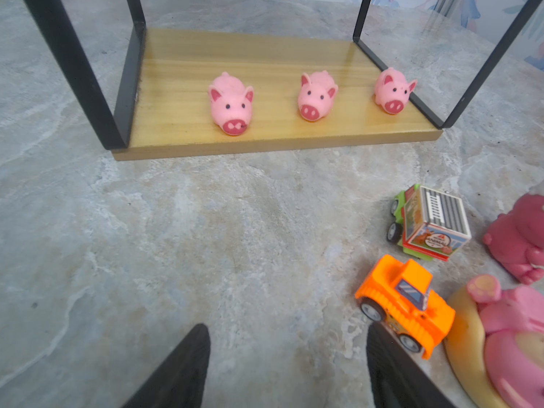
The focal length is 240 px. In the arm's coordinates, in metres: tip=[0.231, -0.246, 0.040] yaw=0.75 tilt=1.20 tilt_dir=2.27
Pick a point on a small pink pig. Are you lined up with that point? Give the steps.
Small pink pig: at (229, 95)
Where the gripper would land if it went straight down: (277, 355)
Offset right in the picture: about -0.043 m
Offset up in the picture: about 0.143 m
Picture right, in the arm's axes = (cos(yaw), sin(yaw)) = (cos(0.75), sin(0.75)) = (0.732, 0.682)
Picture up, in the arm's axes = (-sin(yaw), cos(yaw)) = (-0.682, 0.732)
Move = offset right * picture right + offset up * picture up = -0.043 * (0.732, 0.682) + 0.143 * (-0.682, 0.732) = (-0.129, 0.075) m
Goal = tip + move = (0.231, -0.246) + (-0.129, 0.075) = (0.102, -0.171) m
Distance to move = sqrt((-0.129)^2 + 0.075^2) = 0.149 m
Lined up (within 0.02 m)? 0.149 >= 0.02, so no
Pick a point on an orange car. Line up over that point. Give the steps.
Orange car: at (396, 298)
Where the gripper would land if it went straight down: (277, 355)
Offset right in the picture: about 0.056 m
Offset up in the picture: about 0.019 m
Picture right, in the arm's axes = (cos(yaw), sin(yaw)) = (cos(0.75), sin(0.75)) = (0.732, 0.682)
Picture up, in the arm's axes = (-sin(yaw), cos(yaw)) = (-0.682, 0.732)
Move = offset right * picture right + offset up * picture up = 0.056 * (0.732, 0.682) + 0.019 * (-0.682, 0.732) = (0.028, 0.052) m
Goal = tip + move = (0.231, -0.246) + (0.028, 0.052) = (0.259, -0.194) m
Distance to move = sqrt(0.028^2 + 0.052^2) = 0.059 m
Already lined up (within 0.02 m)? 0.059 >= 0.02, so no
